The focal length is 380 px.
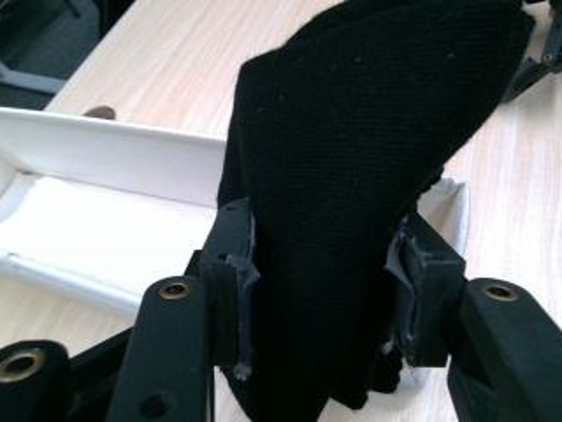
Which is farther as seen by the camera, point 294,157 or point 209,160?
point 209,160

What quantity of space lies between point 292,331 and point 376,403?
0.176 m

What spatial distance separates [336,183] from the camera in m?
0.080

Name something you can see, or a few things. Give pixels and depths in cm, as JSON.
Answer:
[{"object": "black knitted sock", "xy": [364, 159], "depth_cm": 7.6}, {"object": "white tray", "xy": [83, 159], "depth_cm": 31.8}]

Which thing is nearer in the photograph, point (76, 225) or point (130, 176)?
point (130, 176)

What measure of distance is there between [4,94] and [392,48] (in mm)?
2166

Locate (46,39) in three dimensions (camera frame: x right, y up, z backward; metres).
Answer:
(-1.187, 0.867, -1.915)

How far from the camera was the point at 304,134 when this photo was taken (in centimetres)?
8.3

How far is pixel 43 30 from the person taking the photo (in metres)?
1.968

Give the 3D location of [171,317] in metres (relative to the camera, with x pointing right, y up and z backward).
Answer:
(-0.018, -0.018, -0.064)

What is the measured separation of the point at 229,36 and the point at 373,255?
0.439m

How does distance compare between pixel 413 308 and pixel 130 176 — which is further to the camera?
pixel 130 176

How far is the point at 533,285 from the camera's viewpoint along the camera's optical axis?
249mm

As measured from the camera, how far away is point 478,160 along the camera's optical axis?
302mm

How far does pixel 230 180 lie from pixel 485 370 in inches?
3.34

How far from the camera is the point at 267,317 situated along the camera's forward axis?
3.69 inches

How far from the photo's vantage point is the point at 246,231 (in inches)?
3.49

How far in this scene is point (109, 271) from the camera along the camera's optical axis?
314 millimetres
